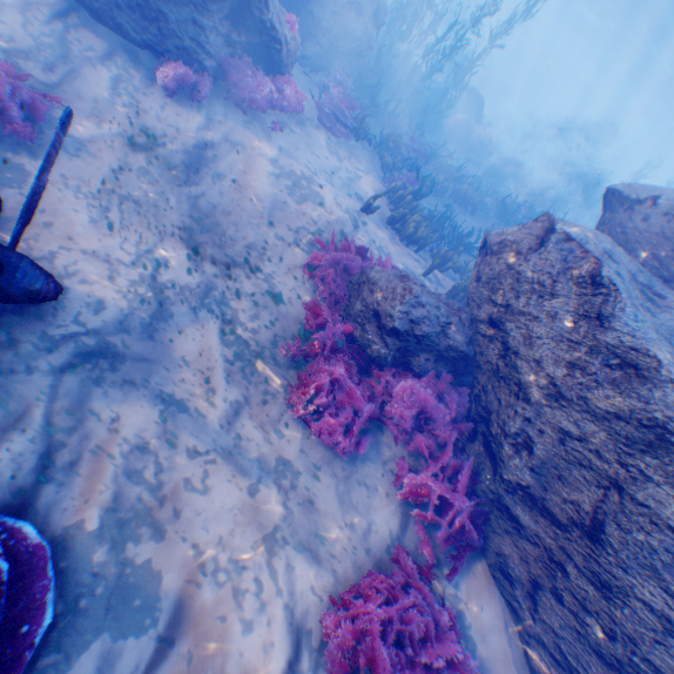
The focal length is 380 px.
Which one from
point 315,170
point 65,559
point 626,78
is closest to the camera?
point 65,559

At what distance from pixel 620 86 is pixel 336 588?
2614 inches

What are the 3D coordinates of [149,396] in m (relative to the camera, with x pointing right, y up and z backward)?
(-2.17, -0.68, -4.28)

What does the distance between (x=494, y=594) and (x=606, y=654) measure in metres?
1.32

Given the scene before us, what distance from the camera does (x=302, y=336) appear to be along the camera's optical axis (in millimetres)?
6058

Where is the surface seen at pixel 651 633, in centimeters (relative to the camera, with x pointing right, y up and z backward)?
(299, -282, -373)

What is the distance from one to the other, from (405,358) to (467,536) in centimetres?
260

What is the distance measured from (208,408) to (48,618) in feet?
7.49

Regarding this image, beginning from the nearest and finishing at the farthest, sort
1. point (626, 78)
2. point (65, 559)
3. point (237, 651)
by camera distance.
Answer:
point (65, 559) → point (237, 651) → point (626, 78)

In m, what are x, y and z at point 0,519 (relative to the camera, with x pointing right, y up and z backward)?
(-2.60, -1.41, -2.83)

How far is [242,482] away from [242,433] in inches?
22.6

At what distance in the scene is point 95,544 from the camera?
10.6 ft

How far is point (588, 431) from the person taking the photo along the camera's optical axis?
14.2 feet

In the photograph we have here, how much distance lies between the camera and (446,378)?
613cm

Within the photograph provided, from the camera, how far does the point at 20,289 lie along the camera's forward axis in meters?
3.36

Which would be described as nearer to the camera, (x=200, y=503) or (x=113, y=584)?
(x=113, y=584)

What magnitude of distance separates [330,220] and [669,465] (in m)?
6.79

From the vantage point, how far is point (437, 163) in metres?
15.9

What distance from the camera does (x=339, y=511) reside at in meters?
4.72

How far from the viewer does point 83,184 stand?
5364 millimetres

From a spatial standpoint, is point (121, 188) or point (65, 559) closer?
point (65, 559)

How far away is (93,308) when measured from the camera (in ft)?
14.6

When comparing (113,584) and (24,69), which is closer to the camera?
(113,584)
